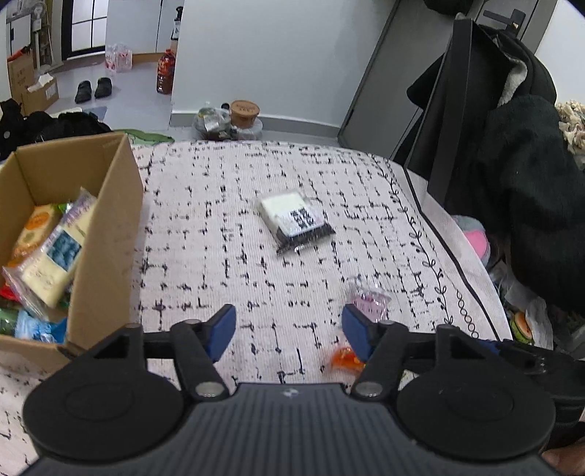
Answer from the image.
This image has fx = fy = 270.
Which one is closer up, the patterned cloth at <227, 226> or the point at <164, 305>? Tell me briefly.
That would be the point at <164, 305>.
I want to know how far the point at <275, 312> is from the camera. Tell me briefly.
The camera is 24.5 cm from the point at <275, 312>.
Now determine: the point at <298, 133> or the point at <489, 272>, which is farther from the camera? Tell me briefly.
The point at <298, 133> is the farther one.
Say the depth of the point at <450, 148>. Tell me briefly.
Roughly 32.4 cm.
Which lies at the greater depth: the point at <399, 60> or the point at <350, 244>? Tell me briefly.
The point at <399, 60> is the more distant one.
